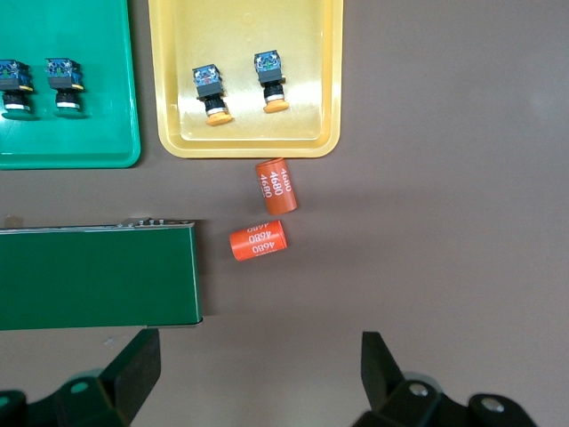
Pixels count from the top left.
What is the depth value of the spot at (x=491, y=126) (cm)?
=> 53.1 cm
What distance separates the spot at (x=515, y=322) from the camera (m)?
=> 0.602 m
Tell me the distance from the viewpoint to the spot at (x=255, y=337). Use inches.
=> 23.6 in
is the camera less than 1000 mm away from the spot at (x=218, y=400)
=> yes
